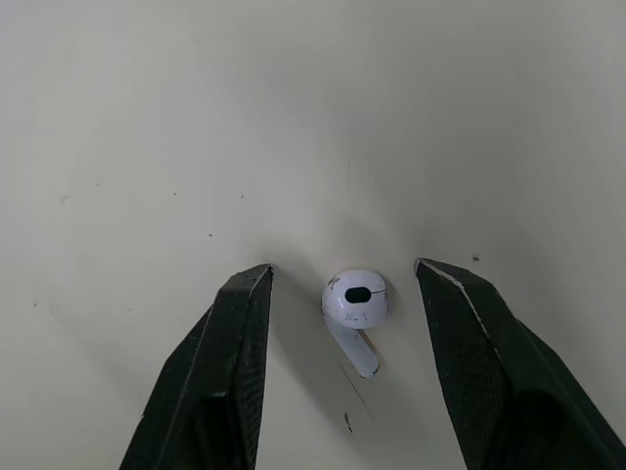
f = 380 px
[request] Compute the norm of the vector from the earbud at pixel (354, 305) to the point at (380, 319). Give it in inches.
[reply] approx 0.3 in
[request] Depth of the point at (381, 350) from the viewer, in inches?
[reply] Estimated at 4.3 in.
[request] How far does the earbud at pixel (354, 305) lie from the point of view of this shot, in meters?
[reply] I'd say 0.099 m.
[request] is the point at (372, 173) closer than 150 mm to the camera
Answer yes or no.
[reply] Yes.
